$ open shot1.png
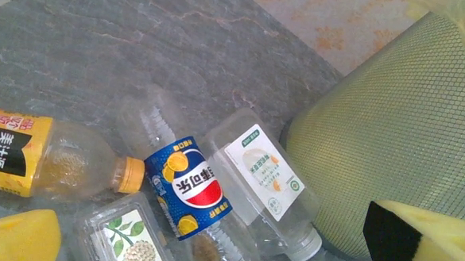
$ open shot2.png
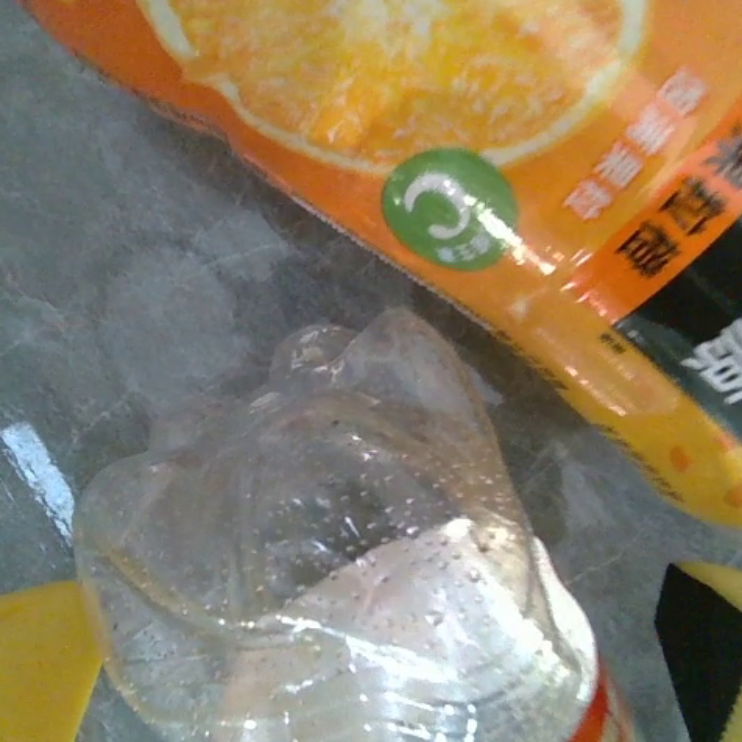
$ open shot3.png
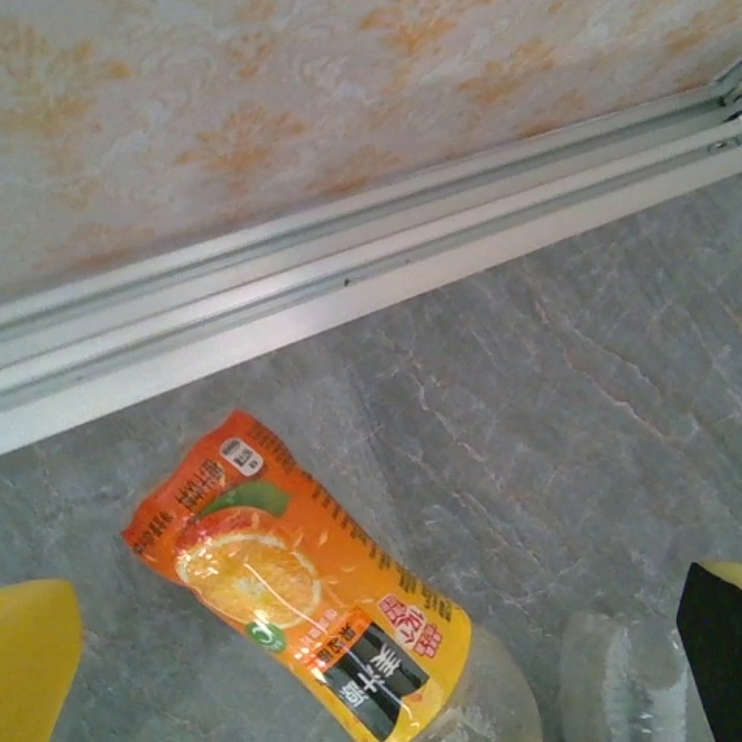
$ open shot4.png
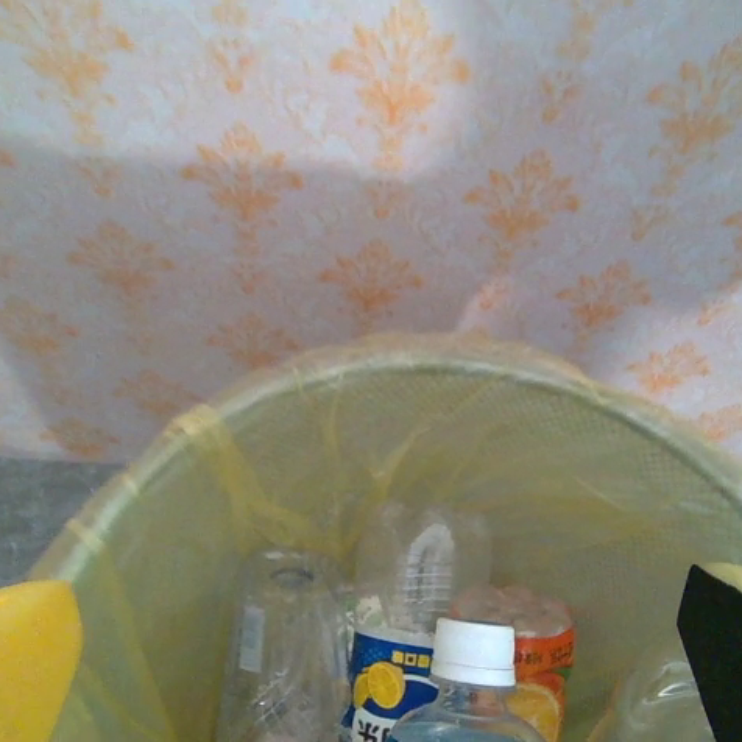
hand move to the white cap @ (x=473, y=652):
3.5cm to the right; 11.8cm down; 8.7cm forward
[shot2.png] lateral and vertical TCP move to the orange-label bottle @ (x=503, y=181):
1.3cm to the right; 6.2cm up
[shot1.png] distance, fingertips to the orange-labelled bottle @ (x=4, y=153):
18.3cm
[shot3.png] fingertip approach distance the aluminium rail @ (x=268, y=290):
21.9cm
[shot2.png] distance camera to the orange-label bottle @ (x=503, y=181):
6.4cm
